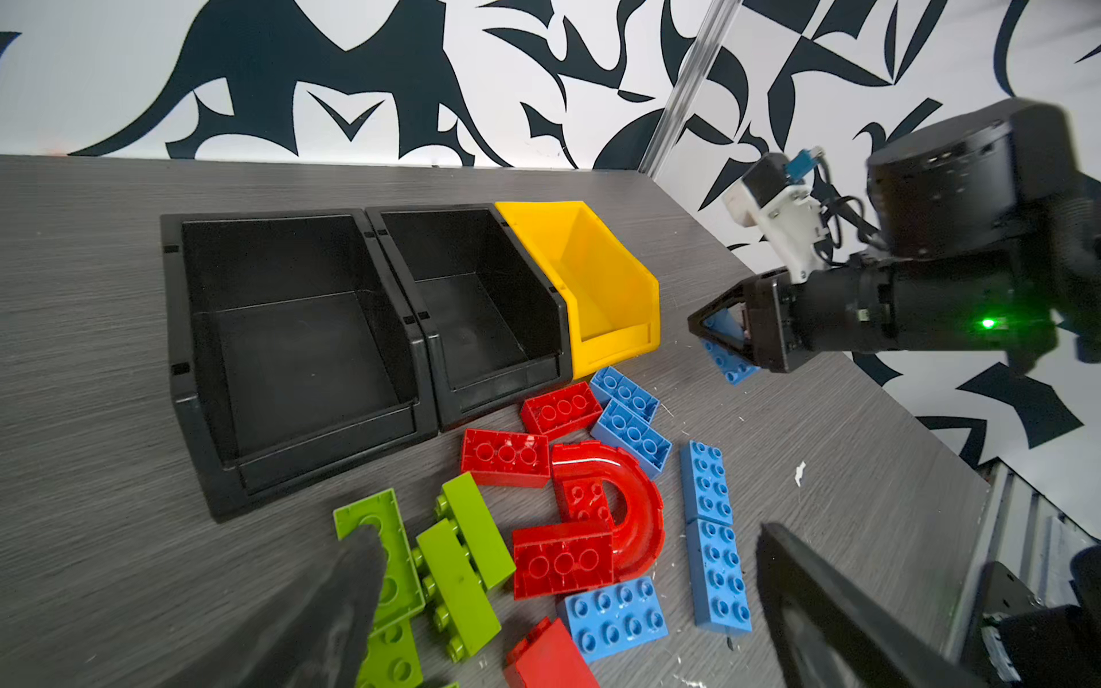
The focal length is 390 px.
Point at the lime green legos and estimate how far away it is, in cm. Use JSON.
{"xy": [459, 566], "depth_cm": 22.1}
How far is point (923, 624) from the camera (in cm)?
32.9
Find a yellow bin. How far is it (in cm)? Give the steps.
Pixel: (601, 280)
Opposite edges: (558, 202), (629, 359)
Span in pixels = √((629 - 558)² + (359 - 202)²) = 172 px
Actual span ≈ 18.9 cm
Depth = focal length · actual span / span in pixels = 390 · 18.9 / 172 = 42.9 cm
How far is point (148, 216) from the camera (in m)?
0.355
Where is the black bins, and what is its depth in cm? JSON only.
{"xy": [175, 321], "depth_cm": 21.1}
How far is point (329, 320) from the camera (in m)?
0.333
